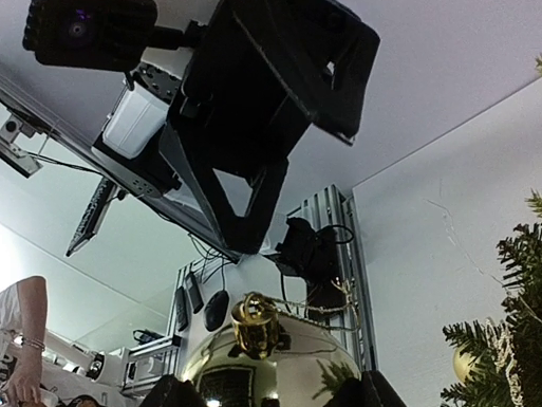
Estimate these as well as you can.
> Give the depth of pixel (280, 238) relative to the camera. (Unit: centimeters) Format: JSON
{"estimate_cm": 58.3}
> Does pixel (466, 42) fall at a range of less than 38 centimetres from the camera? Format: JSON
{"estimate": false}
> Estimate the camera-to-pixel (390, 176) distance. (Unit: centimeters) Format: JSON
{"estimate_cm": 71.5}
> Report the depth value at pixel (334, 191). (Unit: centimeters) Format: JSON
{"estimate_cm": 78.4}
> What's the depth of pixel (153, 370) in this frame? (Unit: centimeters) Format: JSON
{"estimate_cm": 89.8}
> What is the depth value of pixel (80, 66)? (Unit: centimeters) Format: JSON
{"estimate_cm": 13.2}
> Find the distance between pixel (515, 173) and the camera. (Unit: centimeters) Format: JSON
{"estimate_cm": 50.3}
